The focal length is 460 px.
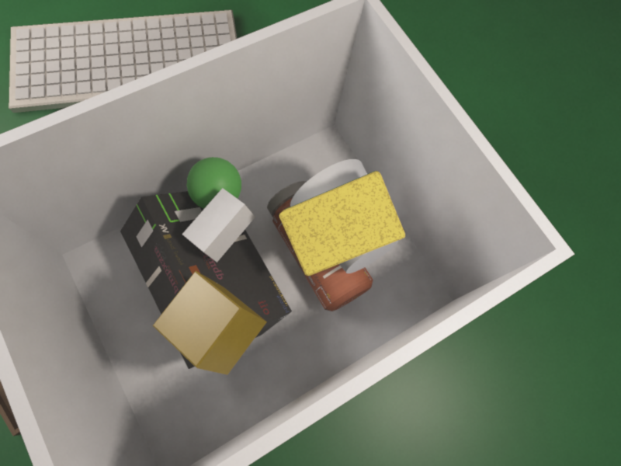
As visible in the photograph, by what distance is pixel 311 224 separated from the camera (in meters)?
0.414

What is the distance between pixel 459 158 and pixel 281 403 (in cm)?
32.0

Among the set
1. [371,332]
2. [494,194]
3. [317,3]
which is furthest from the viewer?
[317,3]

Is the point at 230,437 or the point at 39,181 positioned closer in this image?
the point at 39,181

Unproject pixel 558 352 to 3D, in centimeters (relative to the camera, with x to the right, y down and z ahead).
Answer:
(30.0, 14.4, 56.0)

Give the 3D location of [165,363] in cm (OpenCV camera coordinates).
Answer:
(-16.1, 14.6, 51.5)

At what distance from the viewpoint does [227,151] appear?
0.541 metres

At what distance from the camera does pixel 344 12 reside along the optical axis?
16.99 inches

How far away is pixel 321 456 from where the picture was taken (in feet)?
1.644

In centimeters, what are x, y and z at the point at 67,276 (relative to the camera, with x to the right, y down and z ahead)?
(-27.3, 4.9, 51.8)

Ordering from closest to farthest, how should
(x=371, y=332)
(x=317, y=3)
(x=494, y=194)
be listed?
(x=494, y=194), (x=371, y=332), (x=317, y=3)

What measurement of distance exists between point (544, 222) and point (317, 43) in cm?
26.5

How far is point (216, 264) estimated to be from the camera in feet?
1.540

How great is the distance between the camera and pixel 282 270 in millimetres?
561

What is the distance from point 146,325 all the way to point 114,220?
0.417ft

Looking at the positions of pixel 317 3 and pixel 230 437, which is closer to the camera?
pixel 230 437

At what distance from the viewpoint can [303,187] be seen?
451 mm

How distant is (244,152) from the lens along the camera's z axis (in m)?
0.566

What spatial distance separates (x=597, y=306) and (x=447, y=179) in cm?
30.0

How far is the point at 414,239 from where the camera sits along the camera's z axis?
582 millimetres

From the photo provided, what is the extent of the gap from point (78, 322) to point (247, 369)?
7.22 inches

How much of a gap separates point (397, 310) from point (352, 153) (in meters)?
0.216
